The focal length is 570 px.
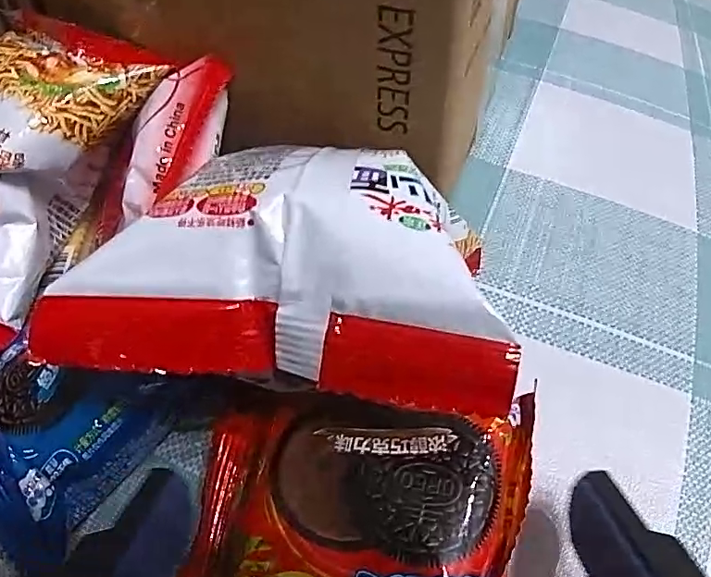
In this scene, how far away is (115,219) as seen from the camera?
160 mm

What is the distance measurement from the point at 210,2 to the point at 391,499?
143 mm

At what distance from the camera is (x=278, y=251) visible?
4.24 inches

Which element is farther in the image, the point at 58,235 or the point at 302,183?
the point at 58,235

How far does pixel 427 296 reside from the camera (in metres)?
0.099

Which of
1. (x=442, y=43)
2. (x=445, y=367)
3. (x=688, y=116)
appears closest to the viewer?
(x=445, y=367)

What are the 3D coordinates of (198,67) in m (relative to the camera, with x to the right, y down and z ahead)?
(-0.048, -0.068, 0.161)

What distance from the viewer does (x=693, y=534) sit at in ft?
0.412

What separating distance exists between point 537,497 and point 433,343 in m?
0.068

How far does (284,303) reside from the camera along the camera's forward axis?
103 millimetres

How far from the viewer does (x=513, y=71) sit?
10.59 inches

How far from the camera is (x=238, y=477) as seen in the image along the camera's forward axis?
11.8 cm

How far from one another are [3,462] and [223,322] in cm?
7.5

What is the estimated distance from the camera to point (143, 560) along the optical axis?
8.5 cm

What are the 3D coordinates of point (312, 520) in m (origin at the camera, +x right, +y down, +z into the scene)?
(-0.009, 0.046, 0.108)

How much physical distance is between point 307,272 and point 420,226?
0.024m

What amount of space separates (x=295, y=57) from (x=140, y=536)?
0.431ft

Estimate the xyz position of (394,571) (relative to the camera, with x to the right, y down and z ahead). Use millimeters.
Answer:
(7, 54, 99)

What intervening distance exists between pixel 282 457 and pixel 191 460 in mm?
39

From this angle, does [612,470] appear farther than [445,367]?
Yes

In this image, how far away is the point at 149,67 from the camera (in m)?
0.160

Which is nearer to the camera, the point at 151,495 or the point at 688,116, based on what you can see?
the point at 151,495

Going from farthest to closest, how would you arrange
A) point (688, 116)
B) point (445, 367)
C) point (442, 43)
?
point (688, 116)
point (442, 43)
point (445, 367)
